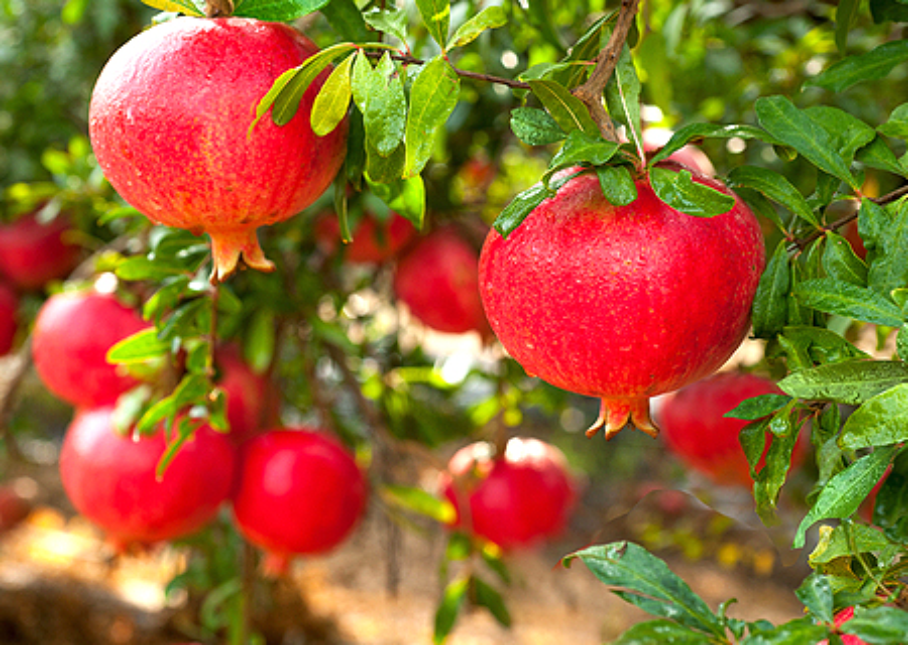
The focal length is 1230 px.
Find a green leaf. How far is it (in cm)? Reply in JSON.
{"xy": [648, 585], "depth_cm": 38.8}
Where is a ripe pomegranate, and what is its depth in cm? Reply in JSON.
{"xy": [622, 295], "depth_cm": 39.4}
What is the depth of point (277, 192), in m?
0.439
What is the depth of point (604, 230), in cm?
39.6
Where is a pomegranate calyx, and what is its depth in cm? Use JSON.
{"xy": [624, 418], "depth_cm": 43.7}
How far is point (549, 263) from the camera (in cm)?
39.9
